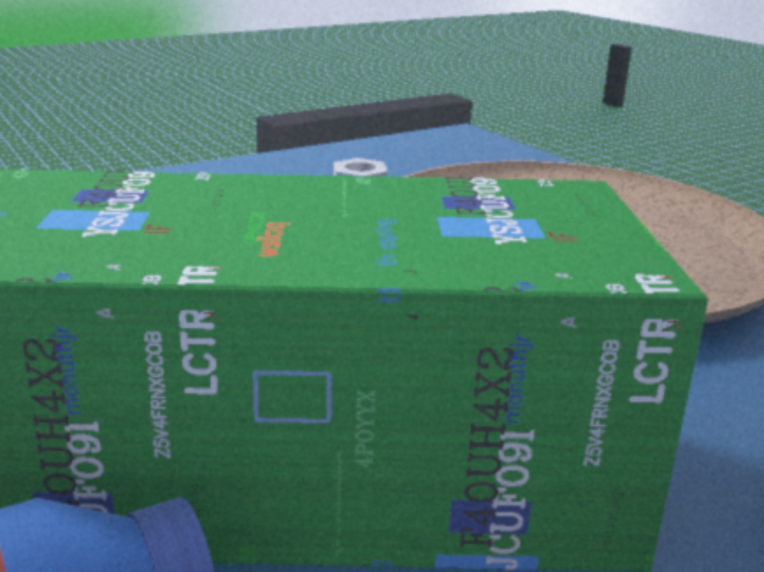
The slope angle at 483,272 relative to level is 0 deg.
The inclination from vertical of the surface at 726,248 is 89 deg.
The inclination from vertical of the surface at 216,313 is 0 deg.
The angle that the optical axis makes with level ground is 25 deg.
